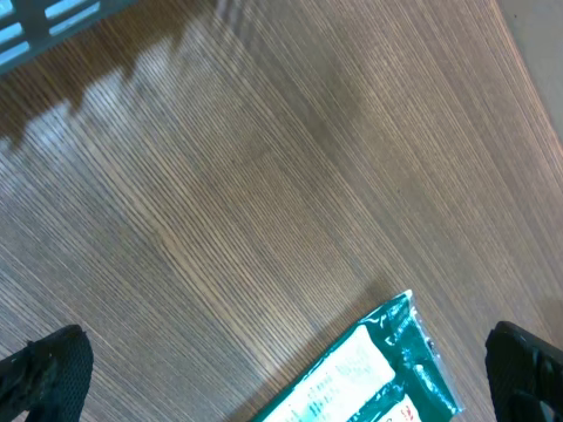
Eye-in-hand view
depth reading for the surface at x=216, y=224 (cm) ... 25.2
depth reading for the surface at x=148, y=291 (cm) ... 23.5
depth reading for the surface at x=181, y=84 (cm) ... 24.4
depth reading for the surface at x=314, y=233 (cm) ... 28.1
